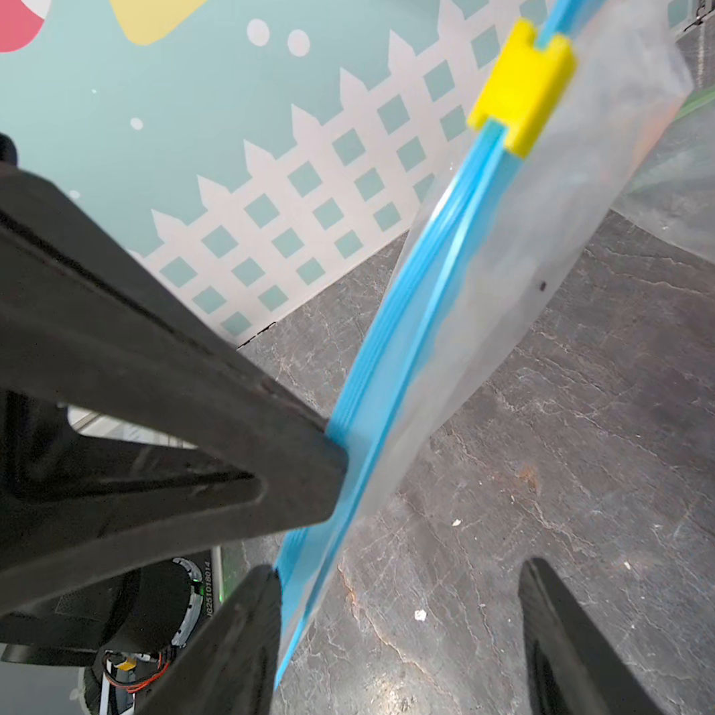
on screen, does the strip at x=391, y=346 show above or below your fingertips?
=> above
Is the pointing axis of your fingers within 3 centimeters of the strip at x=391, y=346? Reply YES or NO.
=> NO
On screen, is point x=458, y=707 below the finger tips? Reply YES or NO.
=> YES
